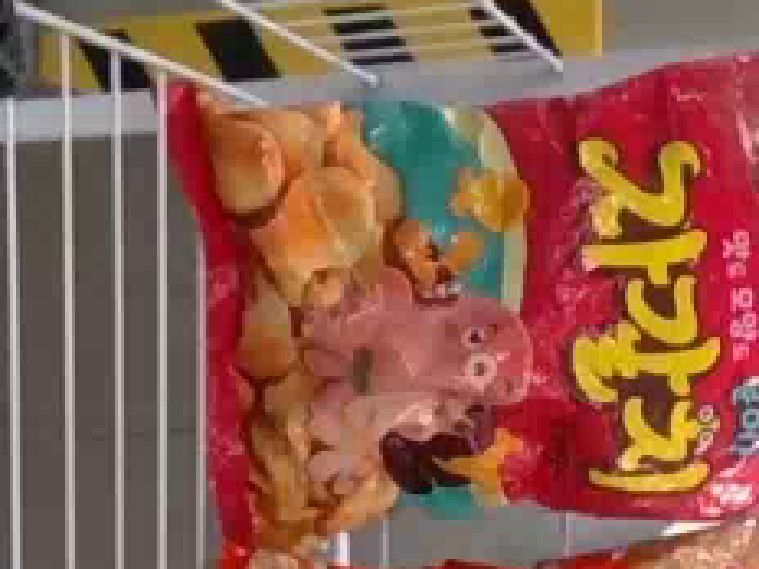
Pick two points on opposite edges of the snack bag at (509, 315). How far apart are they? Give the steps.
Actual size: about 13.4 cm
Edges: (495, 107), (522, 499)
Apparent size = sqrt((522 - 495)^2 + (499 - 107)^2) = 393 px
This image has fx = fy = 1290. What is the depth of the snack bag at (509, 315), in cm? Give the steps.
Depth = focal length * actual size / apparent size = 1290 * 13.4 / 393 = 44.0 cm
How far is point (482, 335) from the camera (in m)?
0.42
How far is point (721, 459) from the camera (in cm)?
44.9
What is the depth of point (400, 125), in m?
0.43
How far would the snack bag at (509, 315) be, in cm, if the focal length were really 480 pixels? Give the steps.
Depth = focal length * actual size / apparent size = 480 * 13.4 / 393 = 16.4 cm
